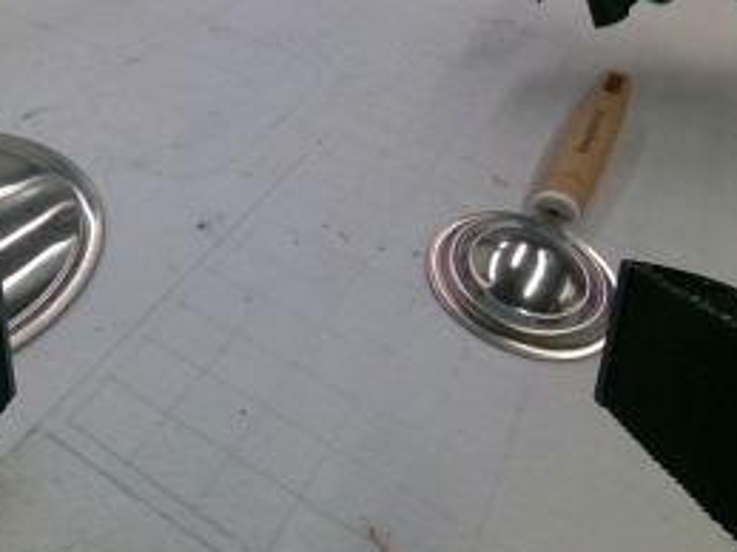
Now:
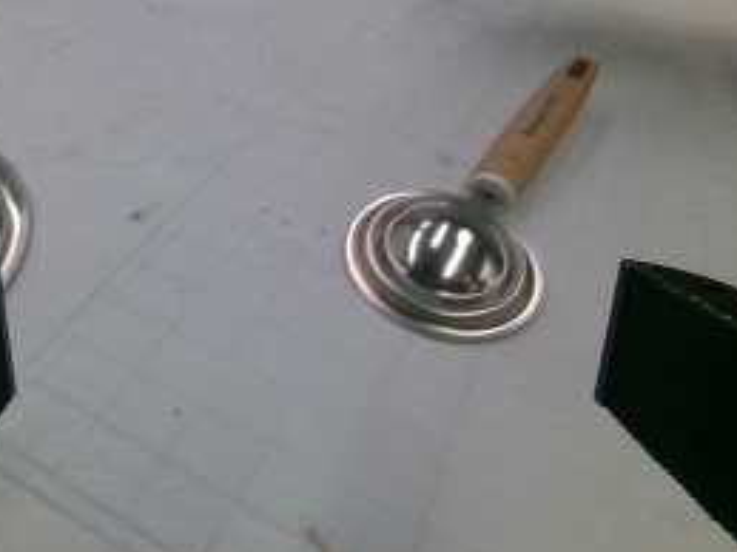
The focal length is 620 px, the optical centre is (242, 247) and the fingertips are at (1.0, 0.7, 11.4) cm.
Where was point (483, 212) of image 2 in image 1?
[556, 231]
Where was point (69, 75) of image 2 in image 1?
[137, 90]
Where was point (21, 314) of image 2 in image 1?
[95, 313]
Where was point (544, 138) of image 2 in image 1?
[598, 154]
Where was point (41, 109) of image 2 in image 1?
[111, 122]
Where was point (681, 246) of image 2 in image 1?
out of view
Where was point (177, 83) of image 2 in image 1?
[239, 101]
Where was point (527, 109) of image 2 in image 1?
[575, 126]
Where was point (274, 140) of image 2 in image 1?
[333, 158]
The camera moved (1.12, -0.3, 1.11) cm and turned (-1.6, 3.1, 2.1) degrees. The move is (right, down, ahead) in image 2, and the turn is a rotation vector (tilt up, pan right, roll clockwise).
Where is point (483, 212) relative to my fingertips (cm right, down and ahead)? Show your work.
Same point in image 1: (556, 231)
Lens distortion: too large to triangulate
Estimated depth: about 26.3 cm
Right of the camera = (x - centre x) * depth / focal length = (483 - 242) * 26.3 / 620 = 10.2 cm
Down from the camera = (y - centre y) * depth / focal length = (212 - 247) * 26.3 / 620 = -1.5 cm
Offset = (right, down, depth) - fingertips = (10.2, -1.5, 26.3) - (1.0, 0.7, 11.4) = (9.2, -2.2, 14.9) cm
Between the fingers? no
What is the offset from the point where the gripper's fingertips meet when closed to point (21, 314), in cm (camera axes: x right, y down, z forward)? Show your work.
Same point in image 1: (95, 313)
Lens distortion: small
Corrected for the turn = (95, 313) rotated by (1.6, -3.1, -2.1) degrees = (62, 302)
Disparity in x = 62 - 21 = 41 px
Pixels from centre = 62 - 242 = -180 px
Depth = (focal length * move right - pixels from centre * move ahead) / disparity = (620 * 1.12 - (-180) * 1.11) / 41 = (694.4 - (-199.8)) / 41 = 894.2 / 41 = 21.8 cm
Right of the camera = (x - centre x) * depth / focal length = (21 - 242) * 21.8 / 620 = -7.8 cm
Down from the camera = (y - centre y) * depth / focal length = (314 - 247) * 21.8 / 620 = 2.4 cm
Offset = (right, down, depth) - fingertips = (-7.8, 2.4, 21.8) - (1.0, 0.7, 11.4) = (-8.8, 1.7, 10.4) cm
Between the fingers? no
